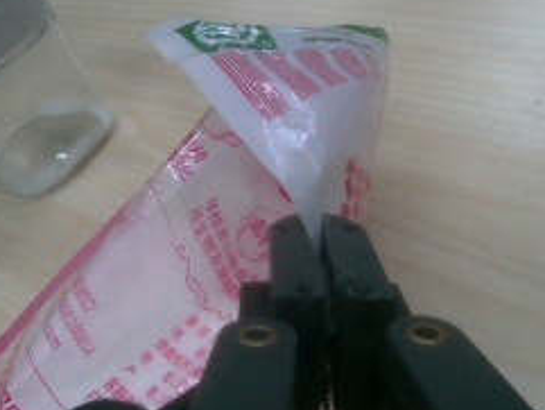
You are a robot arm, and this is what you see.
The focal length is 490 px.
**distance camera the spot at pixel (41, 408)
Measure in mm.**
120 millimeters

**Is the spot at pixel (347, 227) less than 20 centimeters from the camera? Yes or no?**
Yes

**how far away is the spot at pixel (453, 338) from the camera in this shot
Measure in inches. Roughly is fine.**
3 inches

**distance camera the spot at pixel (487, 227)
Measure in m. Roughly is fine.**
0.18 meters

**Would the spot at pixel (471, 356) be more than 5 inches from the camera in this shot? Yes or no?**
No

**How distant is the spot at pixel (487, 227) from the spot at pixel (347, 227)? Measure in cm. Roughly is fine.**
10 centimeters

